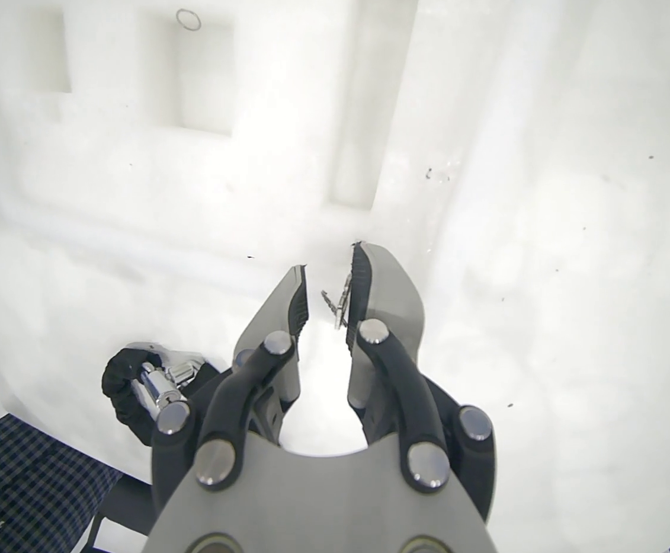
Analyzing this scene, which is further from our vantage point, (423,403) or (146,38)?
(146,38)

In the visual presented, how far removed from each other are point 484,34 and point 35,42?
224 mm

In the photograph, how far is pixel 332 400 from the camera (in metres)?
0.238

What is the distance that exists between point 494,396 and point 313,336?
5.35 inches

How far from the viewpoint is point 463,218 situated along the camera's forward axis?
0.379 feet

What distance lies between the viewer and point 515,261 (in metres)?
0.156

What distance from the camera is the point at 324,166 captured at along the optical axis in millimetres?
128

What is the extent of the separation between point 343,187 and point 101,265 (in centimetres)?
23.1

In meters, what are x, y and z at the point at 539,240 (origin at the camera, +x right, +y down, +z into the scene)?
(0.109, -0.019, 0.148)

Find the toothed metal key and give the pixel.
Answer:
(339,315)

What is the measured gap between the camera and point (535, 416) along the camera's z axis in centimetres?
19.7

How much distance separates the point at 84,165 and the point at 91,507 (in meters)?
0.919

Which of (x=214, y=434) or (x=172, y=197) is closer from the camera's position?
(x=214, y=434)

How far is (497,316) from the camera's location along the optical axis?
173mm

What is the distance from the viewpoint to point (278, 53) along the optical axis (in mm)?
113

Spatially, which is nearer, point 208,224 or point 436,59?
point 436,59

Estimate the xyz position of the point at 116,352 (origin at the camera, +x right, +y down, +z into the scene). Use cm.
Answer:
(-21.0, 7.3, 26.5)

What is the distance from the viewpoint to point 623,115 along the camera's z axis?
115mm
